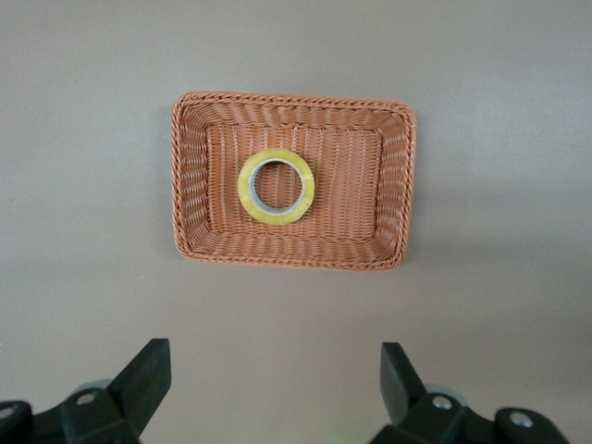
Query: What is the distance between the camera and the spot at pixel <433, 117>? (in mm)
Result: around 554 millimeters
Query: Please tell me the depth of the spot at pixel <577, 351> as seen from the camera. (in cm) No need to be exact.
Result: around 61 centimeters
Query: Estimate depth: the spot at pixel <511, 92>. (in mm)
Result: around 546 millimeters
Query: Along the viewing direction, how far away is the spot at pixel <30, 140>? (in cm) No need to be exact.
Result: around 57 centimeters
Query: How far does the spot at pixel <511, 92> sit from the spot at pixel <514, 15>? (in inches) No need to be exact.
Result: around 4 inches
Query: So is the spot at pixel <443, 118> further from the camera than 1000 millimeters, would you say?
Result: no
